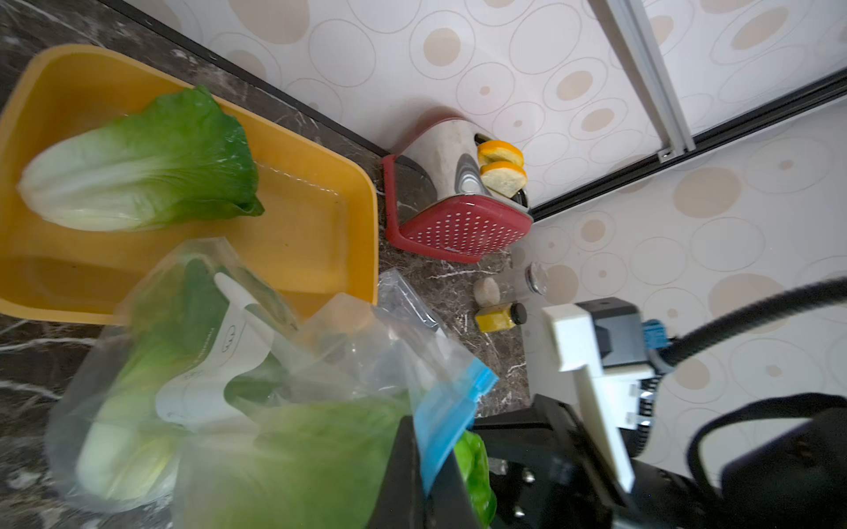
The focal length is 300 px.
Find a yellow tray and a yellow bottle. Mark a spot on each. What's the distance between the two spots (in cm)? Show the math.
Yellow tray: pixel (69, 272), depth ≈ 28.0 cm
Yellow bottle: pixel (501, 316), depth ≈ 63.0 cm
Offset in the image plane ≈ 51.5 cm
Depth offset = 63.0 − 28.0 = 35.0 cm
Straight-line distance = √(offset in the image plane² + depth offset²) = √(51.5² + 35.0²) = 62.3 cm
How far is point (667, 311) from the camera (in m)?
0.64
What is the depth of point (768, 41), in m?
0.47
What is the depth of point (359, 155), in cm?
57.2
